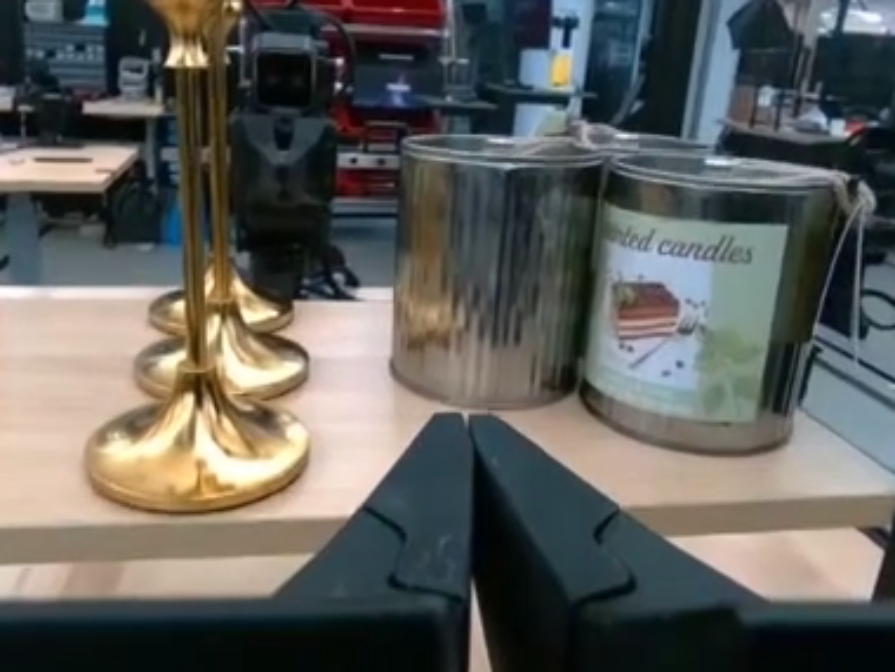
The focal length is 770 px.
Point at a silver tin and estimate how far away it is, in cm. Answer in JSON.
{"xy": [495, 189], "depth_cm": 25.6}
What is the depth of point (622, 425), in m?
0.265
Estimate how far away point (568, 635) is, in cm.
6.0
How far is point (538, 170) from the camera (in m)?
0.254
